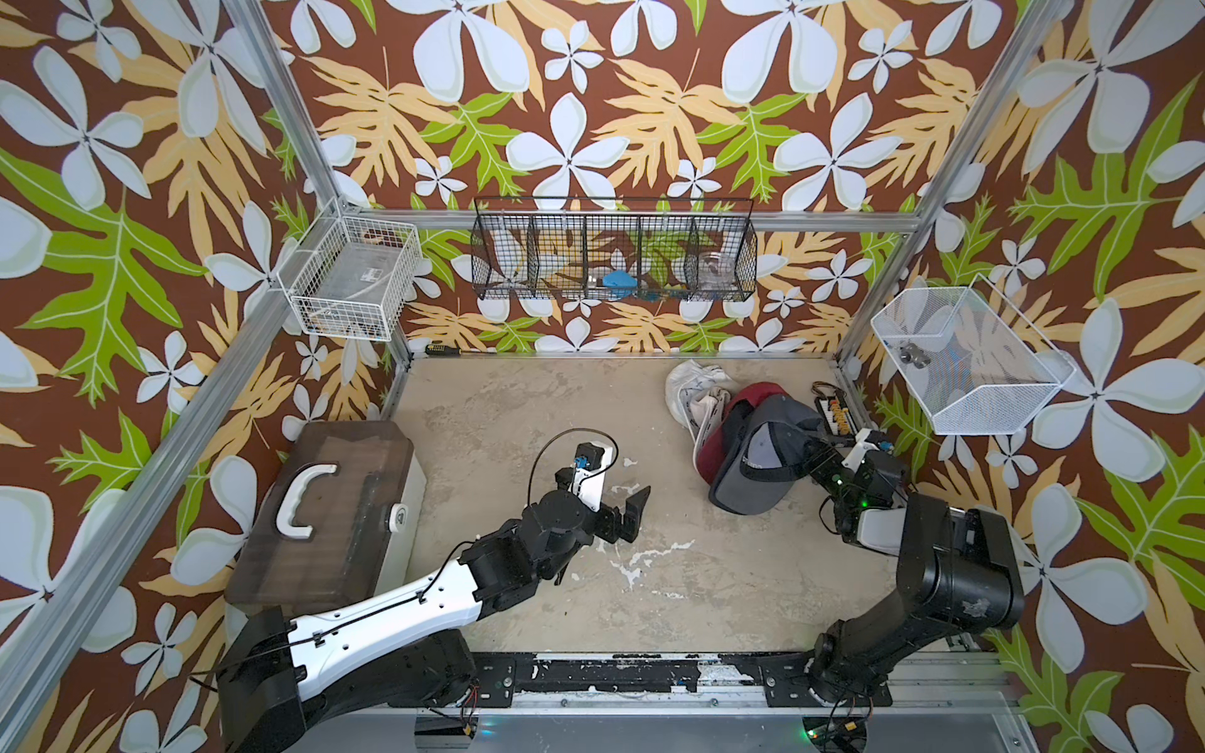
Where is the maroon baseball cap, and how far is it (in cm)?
(715, 445), 94.2 cm
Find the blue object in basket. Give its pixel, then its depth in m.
(619, 282), 0.967 m
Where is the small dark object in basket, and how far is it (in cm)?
(910, 352), 86.5 cm
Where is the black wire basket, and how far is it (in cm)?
(561, 248), 98.9 cm
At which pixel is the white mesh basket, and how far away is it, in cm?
(971, 361), 83.3 cm
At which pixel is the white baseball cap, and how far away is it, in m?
(695, 390), 1.137 m
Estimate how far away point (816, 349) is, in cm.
127.4
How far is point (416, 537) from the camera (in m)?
0.914
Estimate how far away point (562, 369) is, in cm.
120.8
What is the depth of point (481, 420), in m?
1.104
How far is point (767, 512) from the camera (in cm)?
94.7
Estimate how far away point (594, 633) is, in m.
0.810
